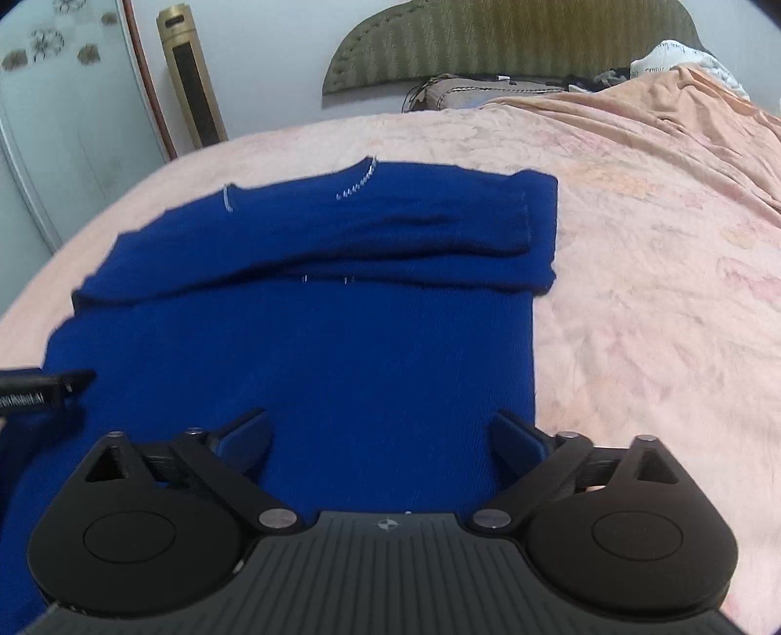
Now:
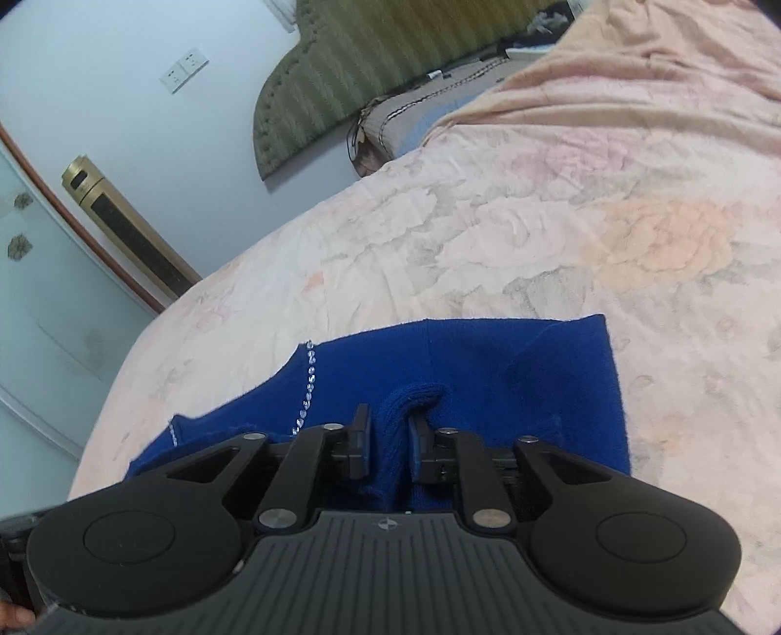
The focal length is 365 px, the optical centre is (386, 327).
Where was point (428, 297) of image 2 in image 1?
[458, 160]
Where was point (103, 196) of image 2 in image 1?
[187, 44]
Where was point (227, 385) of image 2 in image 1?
[286, 175]
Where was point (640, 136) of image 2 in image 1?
[622, 146]
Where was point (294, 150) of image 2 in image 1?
[361, 83]
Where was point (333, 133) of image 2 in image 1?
[399, 84]
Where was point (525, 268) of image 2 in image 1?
[521, 165]
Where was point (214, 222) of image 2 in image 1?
[263, 111]
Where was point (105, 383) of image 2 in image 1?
[106, 202]
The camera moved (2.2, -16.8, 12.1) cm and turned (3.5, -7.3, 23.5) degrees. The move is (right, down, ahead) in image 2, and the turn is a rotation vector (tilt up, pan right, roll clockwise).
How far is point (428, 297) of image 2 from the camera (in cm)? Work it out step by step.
In image 1: (458, 160)
Lens distortion: too large to triangulate
Estimated depth ≈ 25.4 cm
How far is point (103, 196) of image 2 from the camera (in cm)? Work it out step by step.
In image 1: (187, 44)
Lens distortion: too large to triangulate
Estimated depth ≈ 85.9 cm
